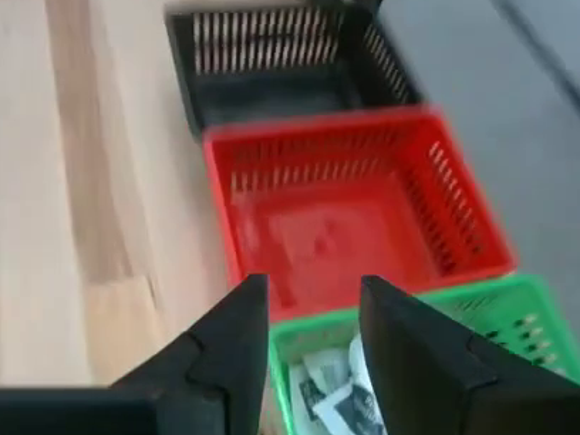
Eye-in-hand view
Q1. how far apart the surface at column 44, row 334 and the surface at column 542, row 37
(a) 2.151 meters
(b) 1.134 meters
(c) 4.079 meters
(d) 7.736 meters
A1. (a)

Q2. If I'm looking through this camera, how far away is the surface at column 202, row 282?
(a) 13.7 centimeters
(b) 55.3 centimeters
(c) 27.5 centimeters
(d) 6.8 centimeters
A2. (c)

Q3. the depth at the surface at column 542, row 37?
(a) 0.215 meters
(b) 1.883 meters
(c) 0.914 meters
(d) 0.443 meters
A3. (b)

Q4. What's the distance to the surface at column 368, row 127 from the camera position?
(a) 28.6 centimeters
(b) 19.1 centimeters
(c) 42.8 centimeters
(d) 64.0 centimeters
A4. (a)

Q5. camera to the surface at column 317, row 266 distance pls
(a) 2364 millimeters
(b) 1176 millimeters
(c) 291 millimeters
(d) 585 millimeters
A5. (c)

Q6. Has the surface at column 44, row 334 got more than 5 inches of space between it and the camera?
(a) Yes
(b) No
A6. (a)

